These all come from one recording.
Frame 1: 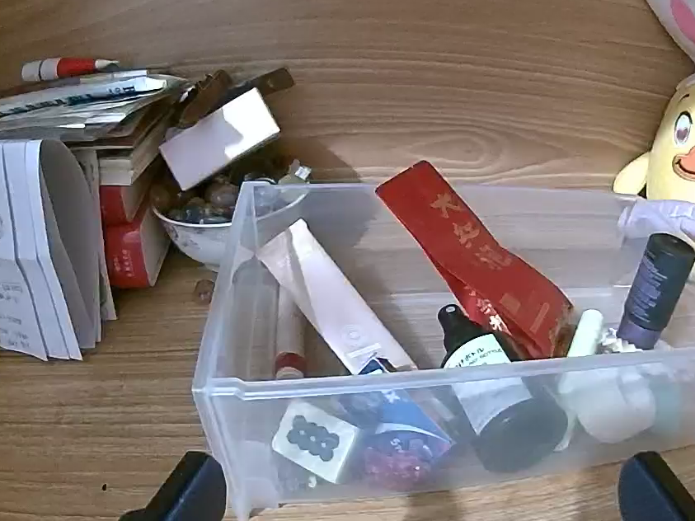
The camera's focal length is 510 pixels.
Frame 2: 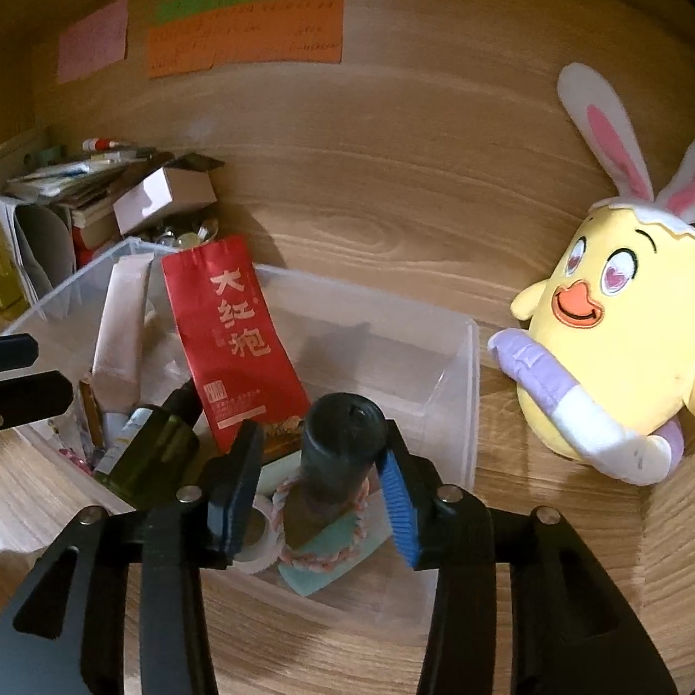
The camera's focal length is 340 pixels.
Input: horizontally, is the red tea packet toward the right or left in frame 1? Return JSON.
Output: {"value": "right"}
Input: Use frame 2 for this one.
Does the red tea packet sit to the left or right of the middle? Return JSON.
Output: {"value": "left"}
